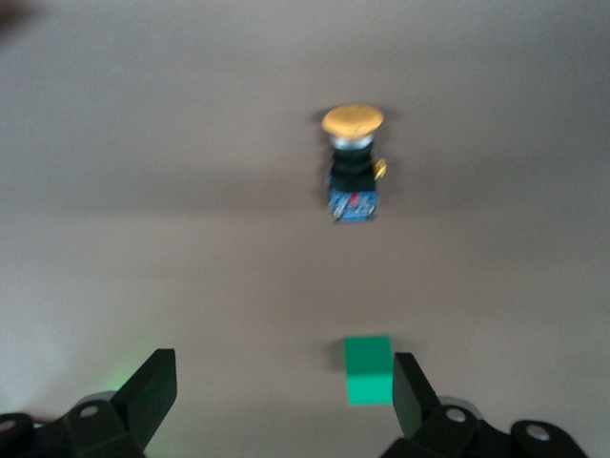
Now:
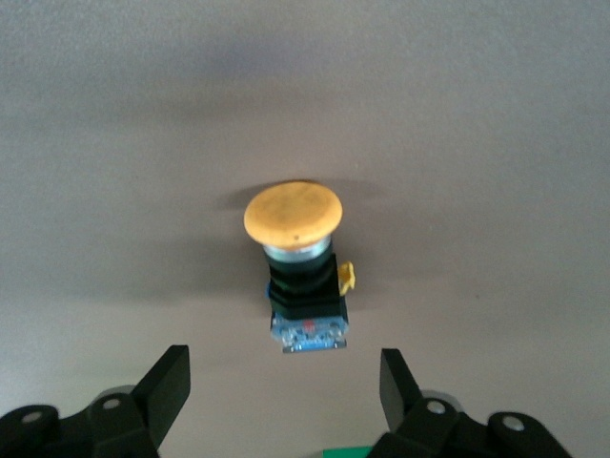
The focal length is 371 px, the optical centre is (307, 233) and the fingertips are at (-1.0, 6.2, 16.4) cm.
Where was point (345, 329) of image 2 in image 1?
[377, 204]
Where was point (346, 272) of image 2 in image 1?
[379, 165]
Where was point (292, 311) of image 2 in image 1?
[345, 184]
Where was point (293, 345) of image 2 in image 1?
[342, 212]
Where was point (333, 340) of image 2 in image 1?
[368, 212]
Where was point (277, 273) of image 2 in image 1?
[338, 158]
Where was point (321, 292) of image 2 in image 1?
[364, 173]
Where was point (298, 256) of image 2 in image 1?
[353, 145]
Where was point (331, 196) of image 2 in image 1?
[376, 110]
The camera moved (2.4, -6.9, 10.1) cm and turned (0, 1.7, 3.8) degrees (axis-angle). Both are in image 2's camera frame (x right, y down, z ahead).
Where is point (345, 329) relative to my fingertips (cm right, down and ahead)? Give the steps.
Same point in image 1: (377, 204)
Lens distortion: small
Corrected for the turn = (377, 204) rotated by (0, -1.7, -3.8) degrees = (364, 200)
Parallax in y = 200 - 329 = -129 px
Pixels from centre = 200 - 233 = -33 px
Depth = (focal length * move down - pixels from centre * move ahead) / parallax = (371 * (-6.9) - (-33) * 10.1) / (-129) = (-2559.9 - (-333.3)) / (-129) = -2226.6 / (-129) = 17.3 cm
Right of the camera = (x - centre x) * depth / focal length = (345 - 307) * 17.3 / 371 = 1.8 cm
Down from the camera = (y - centre y) * depth / focal length = (329 - 233) * 17.3 / 371 = 4.5 cm
Offset = (right, down, depth) - fingertips = (1.8, 4.5, 17.3) - (-1.0, 6.2, 16.4) = (2.8, -1.7, 0.9) cm
Between the fingers? maybe
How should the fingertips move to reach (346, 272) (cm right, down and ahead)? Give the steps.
Same point in image 1: (379, 165)
Lens distortion: small
Corrected for the turn = (379, 165) rotated by (0, -1.7, -3.8) degrees = (363, 161)
Parallax in y = 161 - 272 = -111 px
Pixels from centre = 161 - 233 = -72 px
Depth = (focal length * move down - pixels from centre * move ahead) / parallax = (371 * (-6.9) - (-72) * 10.1) / (-111) = (-2559.9 - (-727.2)) / (-111) = -1832.7 / (-111) = 16.5 cm
Right of the camera = (x - centre x) * depth / focal length = (346 - 307) * 16.5 / 371 = 1.7 cm
Down from the camera = (y - centre y) * depth / focal length = (272 - 233) * 16.5 / 371 = 1.7 cm
Offset = (right, down, depth) - fingertips = (1.7, 1.7, 16.5) - (-1.0, 6.2, 16.4) = (2.7, -4.5, 0.1) cm
Between the fingers? no
